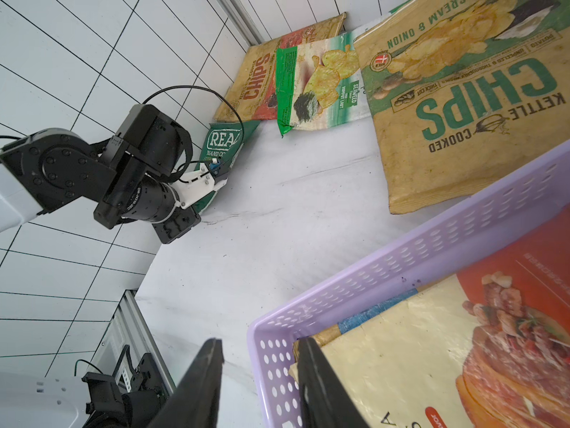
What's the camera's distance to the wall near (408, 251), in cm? 24.8cm
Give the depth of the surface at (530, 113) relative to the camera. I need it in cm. 26.2cm
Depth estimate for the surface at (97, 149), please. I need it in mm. 238mm
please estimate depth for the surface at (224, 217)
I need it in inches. 19.8in
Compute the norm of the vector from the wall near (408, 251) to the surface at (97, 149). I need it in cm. 33.7cm
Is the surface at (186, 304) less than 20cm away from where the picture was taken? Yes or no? No
